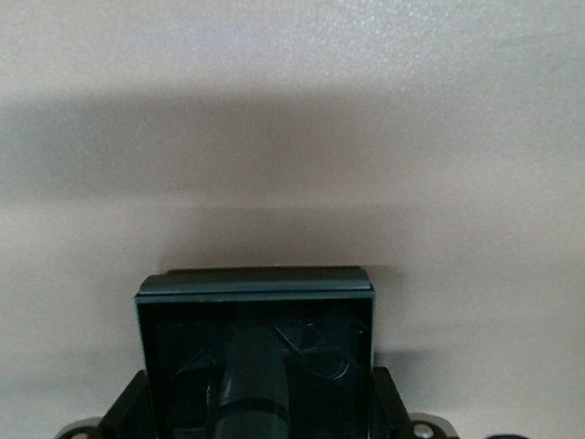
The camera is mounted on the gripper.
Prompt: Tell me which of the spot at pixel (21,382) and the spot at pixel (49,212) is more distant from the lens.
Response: the spot at pixel (21,382)

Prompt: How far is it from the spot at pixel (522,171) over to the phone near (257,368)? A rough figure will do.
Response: 4 inches

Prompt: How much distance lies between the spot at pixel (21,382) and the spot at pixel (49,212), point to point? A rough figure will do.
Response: 3 inches

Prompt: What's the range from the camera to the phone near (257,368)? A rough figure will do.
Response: 5 inches

